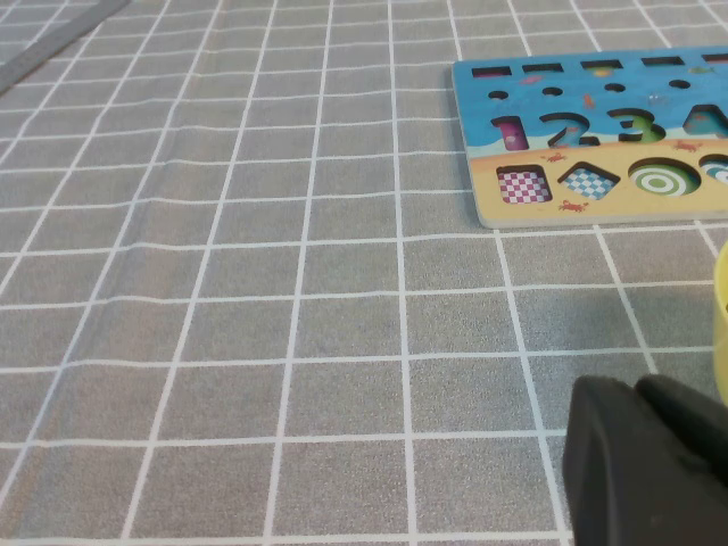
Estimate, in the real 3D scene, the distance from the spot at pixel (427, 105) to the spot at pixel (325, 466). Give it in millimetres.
Roughly 261 mm.
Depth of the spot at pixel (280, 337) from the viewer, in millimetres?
Roughly 289 mm.
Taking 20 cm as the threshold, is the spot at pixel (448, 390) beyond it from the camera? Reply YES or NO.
YES.
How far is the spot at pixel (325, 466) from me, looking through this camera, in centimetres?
Roughly 24.0 cm.
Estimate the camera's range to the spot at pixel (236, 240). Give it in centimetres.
Roughly 34.0 cm.
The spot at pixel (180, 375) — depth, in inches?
Roughly 10.9 in.
